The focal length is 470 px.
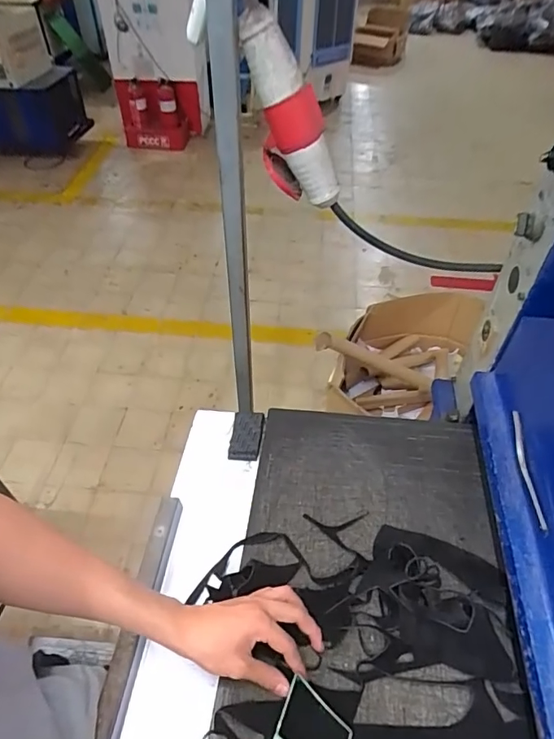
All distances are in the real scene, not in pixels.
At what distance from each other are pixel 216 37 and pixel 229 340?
160.8cm

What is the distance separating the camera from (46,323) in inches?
93.62

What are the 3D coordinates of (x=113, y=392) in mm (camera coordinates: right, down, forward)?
(-723, 107, 2095)

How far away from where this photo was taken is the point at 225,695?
0.474m

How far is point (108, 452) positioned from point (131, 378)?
0.378m

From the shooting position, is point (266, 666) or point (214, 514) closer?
point (266, 666)

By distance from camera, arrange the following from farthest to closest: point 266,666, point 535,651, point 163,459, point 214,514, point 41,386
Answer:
point 41,386
point 163,459
point 214,514
point 266,666
point 535,651

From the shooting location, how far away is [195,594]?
56.6 cm

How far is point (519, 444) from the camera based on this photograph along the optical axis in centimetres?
53.6

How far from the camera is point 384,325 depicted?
5.430ft

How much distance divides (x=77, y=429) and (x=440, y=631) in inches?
70.50

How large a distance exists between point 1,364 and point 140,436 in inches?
30.32

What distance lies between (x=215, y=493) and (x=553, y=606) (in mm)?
430

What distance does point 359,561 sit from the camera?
1.823 ft

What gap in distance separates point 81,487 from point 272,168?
154.0cm

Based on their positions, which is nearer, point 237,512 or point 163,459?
point 237,512

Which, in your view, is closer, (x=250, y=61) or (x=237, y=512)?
(x=250, y=61)

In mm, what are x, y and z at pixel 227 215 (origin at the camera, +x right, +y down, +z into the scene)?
(-75, -231, 736)

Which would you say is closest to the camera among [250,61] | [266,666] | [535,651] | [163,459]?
[535,651]

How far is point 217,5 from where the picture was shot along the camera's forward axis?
578 mm

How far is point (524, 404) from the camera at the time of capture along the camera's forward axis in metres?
0.541

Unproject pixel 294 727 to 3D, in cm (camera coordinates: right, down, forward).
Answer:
(1.7, 33.8, 42.5)

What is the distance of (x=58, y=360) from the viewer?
217.2 centimetres
